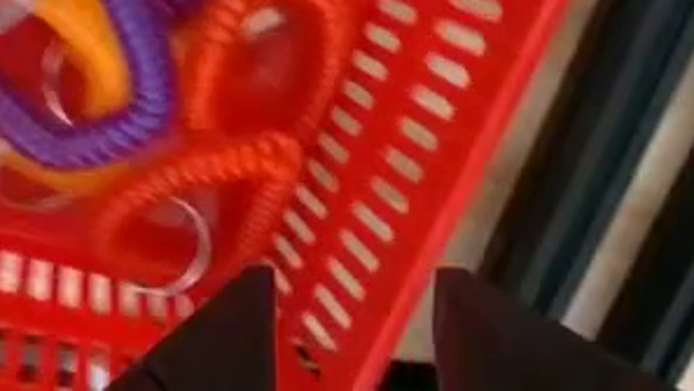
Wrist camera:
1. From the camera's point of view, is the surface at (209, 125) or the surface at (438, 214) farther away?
the surface at (209, 125)
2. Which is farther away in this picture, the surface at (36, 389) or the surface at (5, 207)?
the surface at (5, 207)
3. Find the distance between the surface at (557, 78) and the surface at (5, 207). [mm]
146 millimeters
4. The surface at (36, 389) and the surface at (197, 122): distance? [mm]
67 millimeters
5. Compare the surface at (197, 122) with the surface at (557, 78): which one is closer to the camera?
the surface at (197, 122)
